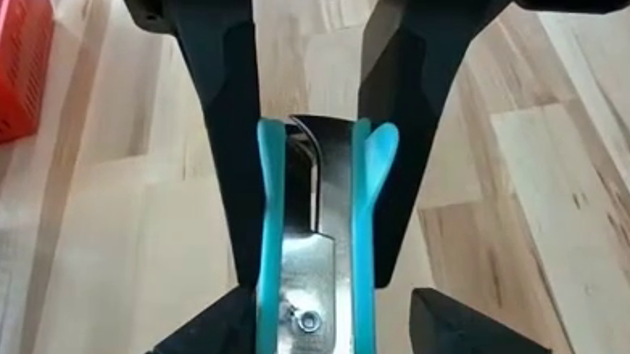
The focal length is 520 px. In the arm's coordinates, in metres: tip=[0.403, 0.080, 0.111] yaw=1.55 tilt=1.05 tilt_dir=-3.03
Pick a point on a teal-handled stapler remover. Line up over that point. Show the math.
Teal-handled stapler remover: at (313, 250)
Where the gripper would land: (337, 321)
Offset right in the image ≈ -0.002 m
Offset up in the image ≈ 0.007 m
Image right, in the arm's axes = (cos(yaw), sin(yaw)) = (cos(1.55), sin(1.55)) = (0.021, 1.000)
Image up, in the arm's axes = (-sin(yaw), cos(yaw)) = (-1.000, 0.021)
Move = offset right × image right + offset up × image up = -0.002 × (0.021, 1.000) + 0.007 × (-1.000, 0.021) = (-0.007, -0.002) m
Goal = tip + move = (0.403, 0.080) + (-0.007, -0.002) = (0.396, 0.078) m
Distance to move = √((-0.007)² + (-0.002)²) = 0.007 m
Lined up before moving (within 0.02 m)? 0.007 < 0.02, so yes
